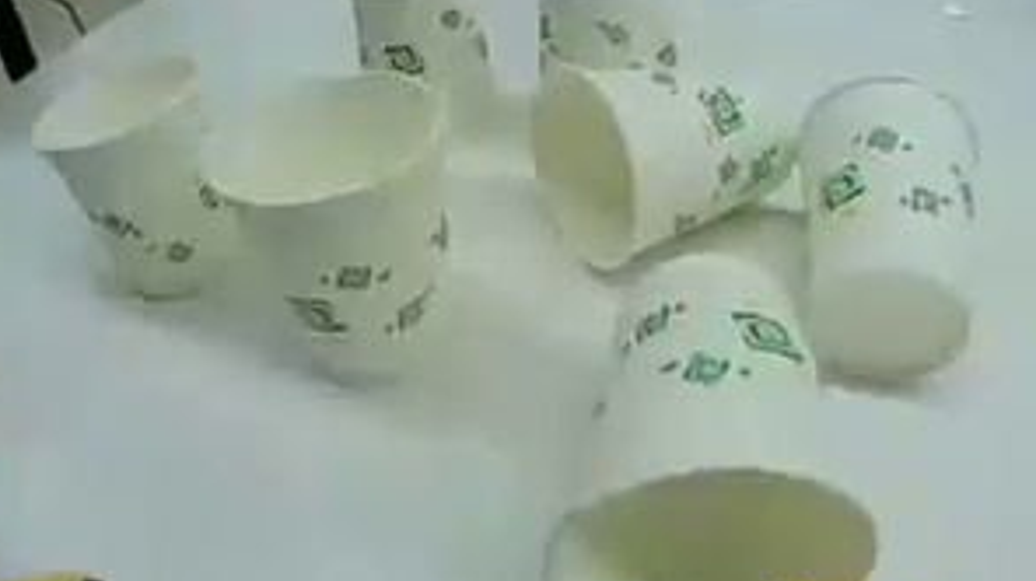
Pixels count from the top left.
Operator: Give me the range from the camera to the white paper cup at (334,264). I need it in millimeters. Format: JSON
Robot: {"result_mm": 204}
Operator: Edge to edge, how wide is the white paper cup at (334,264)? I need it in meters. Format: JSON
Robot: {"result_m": 0.059}
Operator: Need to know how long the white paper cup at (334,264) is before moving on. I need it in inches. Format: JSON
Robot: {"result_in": 3.8}
